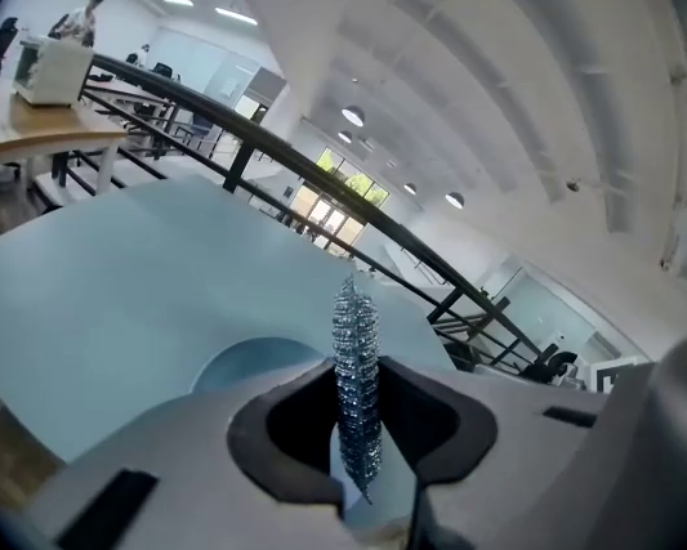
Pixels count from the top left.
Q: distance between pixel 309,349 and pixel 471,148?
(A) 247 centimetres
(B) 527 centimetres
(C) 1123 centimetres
B
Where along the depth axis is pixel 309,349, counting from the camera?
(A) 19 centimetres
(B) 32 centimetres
B
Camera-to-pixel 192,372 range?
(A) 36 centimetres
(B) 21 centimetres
B
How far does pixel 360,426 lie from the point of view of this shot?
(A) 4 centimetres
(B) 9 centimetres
B
